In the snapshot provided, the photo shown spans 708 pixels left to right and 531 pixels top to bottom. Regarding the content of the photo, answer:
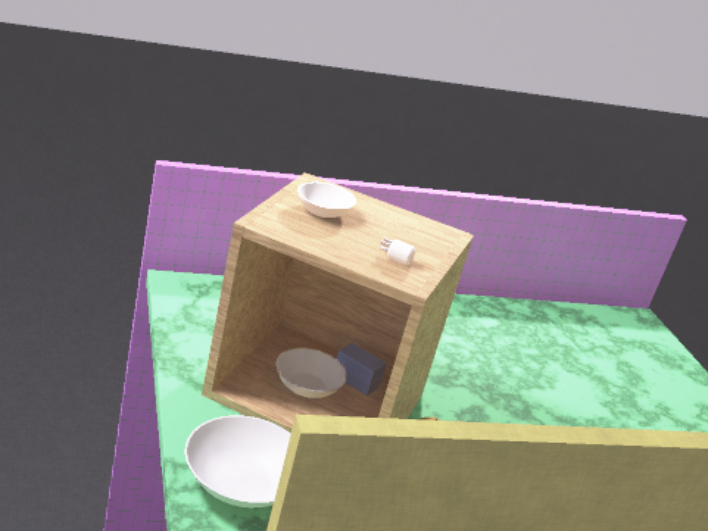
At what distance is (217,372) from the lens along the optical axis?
152.1cm

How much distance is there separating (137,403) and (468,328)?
727 millimetres

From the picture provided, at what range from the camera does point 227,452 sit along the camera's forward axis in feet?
4.666

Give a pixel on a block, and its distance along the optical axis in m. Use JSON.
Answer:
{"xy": [361, 368], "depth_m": 1.610}

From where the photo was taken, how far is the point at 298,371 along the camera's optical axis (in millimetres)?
1624

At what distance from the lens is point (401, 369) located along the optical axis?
4.524ft

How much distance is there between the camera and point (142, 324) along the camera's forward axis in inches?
75.89

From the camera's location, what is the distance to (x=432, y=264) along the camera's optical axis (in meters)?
1.422

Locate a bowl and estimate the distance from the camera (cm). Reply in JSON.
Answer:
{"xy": [326, 199], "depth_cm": 151.7}

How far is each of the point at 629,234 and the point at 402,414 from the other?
820mm

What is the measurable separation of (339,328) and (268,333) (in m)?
0.128

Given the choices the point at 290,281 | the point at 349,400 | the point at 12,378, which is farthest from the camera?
the point at 12,378

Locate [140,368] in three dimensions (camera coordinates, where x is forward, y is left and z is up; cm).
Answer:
(198.3, 45.3, -21.9)

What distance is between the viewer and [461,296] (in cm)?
204.2

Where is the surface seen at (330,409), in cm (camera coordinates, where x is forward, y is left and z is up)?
(156.3, 3.9, -23.7)

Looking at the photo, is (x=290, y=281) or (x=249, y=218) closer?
(x=249, y=218)

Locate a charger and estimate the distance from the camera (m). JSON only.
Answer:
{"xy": [398, 250], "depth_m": 1.386}

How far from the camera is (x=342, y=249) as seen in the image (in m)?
1.397

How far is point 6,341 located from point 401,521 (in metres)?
2.323

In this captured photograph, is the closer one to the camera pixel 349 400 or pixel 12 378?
pixel 349 400
